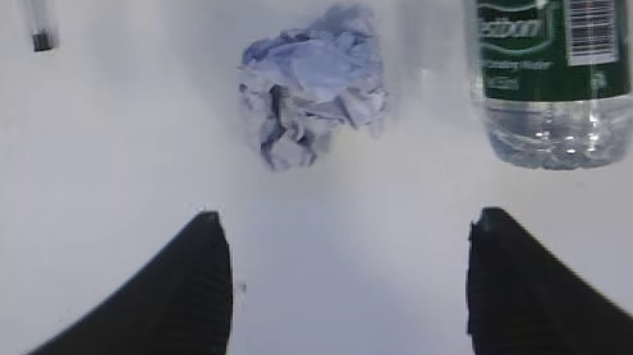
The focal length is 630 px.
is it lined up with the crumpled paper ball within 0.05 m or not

yep

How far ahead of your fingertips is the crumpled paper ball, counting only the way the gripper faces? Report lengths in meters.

0.119

